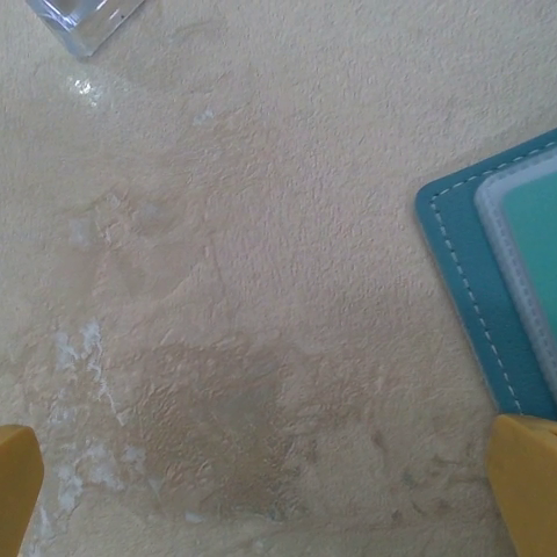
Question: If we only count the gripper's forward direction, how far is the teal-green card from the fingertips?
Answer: Estimated 1.3 centimeters.

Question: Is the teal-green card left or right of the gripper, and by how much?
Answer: 5.6 centimeters right.

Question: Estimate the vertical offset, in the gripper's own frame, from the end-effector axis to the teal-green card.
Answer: 4.5 centimeters up in the wrist view.

